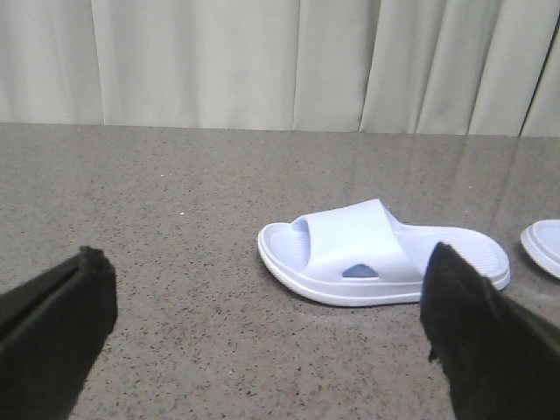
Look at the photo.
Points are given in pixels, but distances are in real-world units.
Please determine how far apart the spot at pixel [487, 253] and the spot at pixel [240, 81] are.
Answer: Straight-line distance, the spot at pixel [487, 253] to the spot at pixel [240, 81]: 46.3 centimeters.
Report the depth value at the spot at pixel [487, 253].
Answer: The spot at pixel [487, 253] appears at a camera distance of 40.9 centimeters.
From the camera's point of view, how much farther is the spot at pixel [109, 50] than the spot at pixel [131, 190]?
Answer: Taking the spot at pixel [131, 190] as the reference, the spot at pixel [109, 50] is farther away by 13.0 centimeters.
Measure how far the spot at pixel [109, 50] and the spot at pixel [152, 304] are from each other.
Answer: The direct distance between the spot at pixel [109, 50] and the spot at pixel [152, 304] works out to 46.2 centimeters.
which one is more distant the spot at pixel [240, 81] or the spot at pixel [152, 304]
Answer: When the spot at pixel [240, 81] and the spot at pixel [152, 304] are compared by camera distance, the farther is the spot at pixel [240, 81].
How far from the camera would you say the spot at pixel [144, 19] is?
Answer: The camera sees the spot at pixel [144, 19] at a depth of 65.2 centimeters.
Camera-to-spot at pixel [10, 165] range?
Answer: As far as I can tell, the spot at pixel [10, 165] is 57.9 centimeters from the camera.
